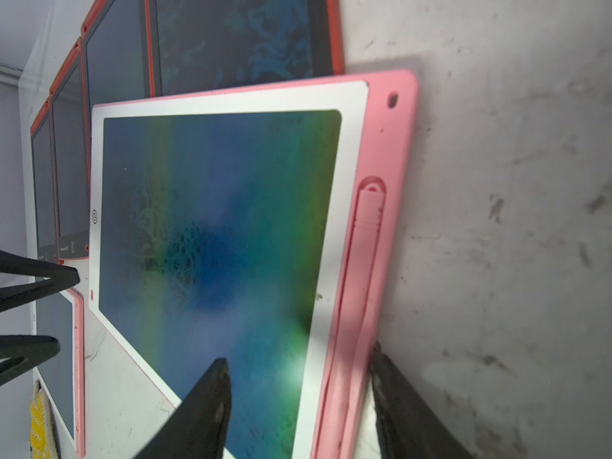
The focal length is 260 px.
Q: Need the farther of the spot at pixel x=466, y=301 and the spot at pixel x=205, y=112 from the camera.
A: spot at pixel x=205, y=112
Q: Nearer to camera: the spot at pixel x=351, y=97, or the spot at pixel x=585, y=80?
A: spot at pixel x=585, y=80
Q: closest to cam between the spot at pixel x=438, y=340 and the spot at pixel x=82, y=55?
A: spot at pixel x=438, y=340
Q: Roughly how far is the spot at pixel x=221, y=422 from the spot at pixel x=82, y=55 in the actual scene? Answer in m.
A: 0.367
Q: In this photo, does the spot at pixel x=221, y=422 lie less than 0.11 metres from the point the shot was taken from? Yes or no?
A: yes
